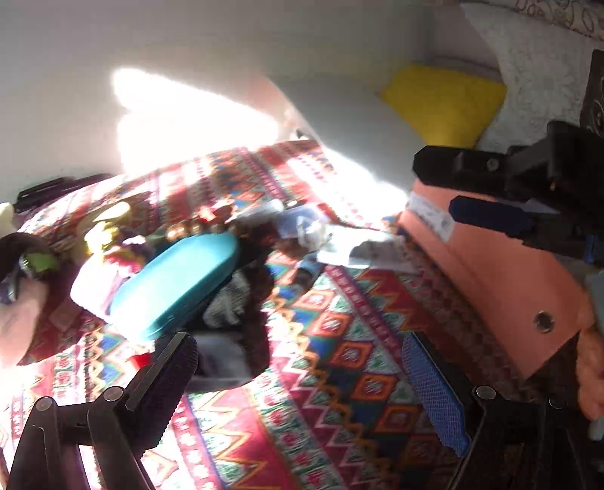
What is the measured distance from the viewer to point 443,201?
0.287 meters

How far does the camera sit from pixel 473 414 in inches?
1.82

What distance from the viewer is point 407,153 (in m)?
0.419

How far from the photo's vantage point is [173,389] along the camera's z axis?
70 millimetres

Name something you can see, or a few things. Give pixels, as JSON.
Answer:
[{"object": "teal case", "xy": [177, 283]}, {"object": "patterned tablecloth", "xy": [340, 377]}, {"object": "dark cloth", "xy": [234, 305]}, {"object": "orange box", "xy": [510, 271]}]

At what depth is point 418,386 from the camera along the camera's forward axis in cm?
8.2

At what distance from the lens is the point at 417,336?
9.5 centimetres

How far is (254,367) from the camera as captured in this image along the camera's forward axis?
204mm

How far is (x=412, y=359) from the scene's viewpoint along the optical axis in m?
0.093

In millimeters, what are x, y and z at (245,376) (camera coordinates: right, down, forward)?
(-50, 118, 193)

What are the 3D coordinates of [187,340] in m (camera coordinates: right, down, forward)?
(-0.050, 0.041, 0.091)
